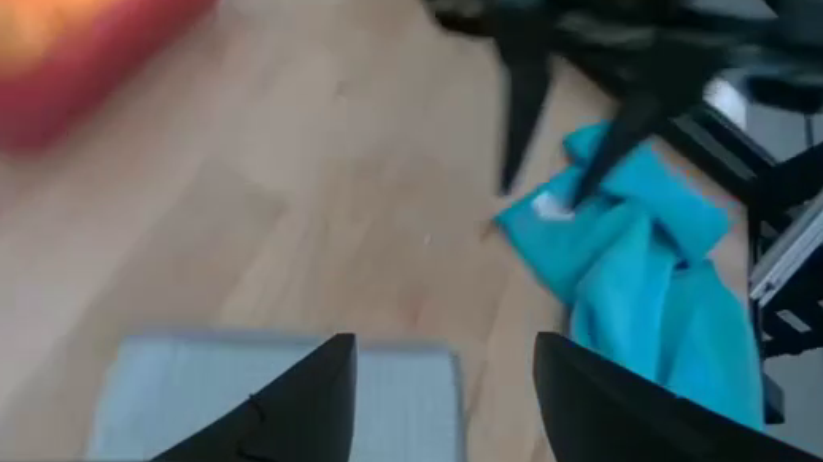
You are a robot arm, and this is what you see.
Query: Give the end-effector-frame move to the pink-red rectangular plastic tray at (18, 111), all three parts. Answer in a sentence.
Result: The move that takes the tool tip to the pink-red rectangular plastic tray, in its own frame, is 6.3 in left, 1.8 in up and 4.3 in forward.
